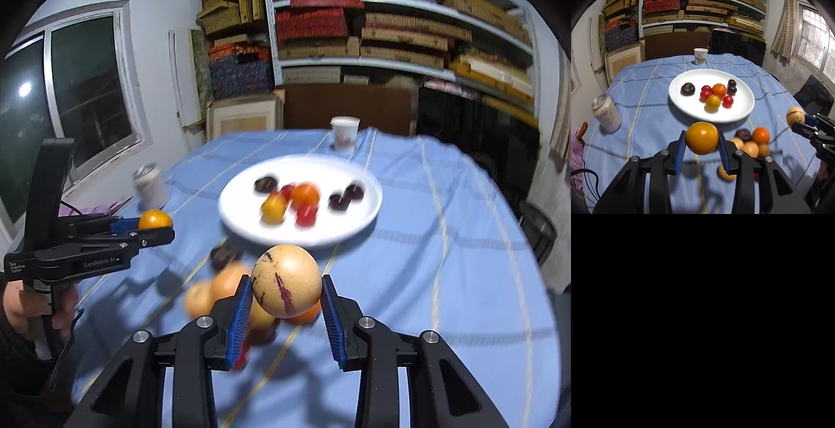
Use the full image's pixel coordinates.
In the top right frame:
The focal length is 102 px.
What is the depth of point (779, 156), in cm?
17.5
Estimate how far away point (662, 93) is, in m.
0.311
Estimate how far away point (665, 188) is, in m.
0.042
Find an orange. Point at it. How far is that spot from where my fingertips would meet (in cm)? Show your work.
Where the fingertips would meet: at (701, 134), depth ~ 13.1 cm
Orange: at (702, 137), depth ~ 9.4 cm
Ahead = object depth - fingertip depth = 9.4 - 13.1 = -3.7 cm
Right of the fingertips ~ 0.1 cm
Down from the fingertips ~ -0.7 cm
Distance = sqrt(ahead**2 + right**2 + down**2) = sqrt((-3.7)**2 + 0.1**2 + (-0.7)**2) = 3.8 cm
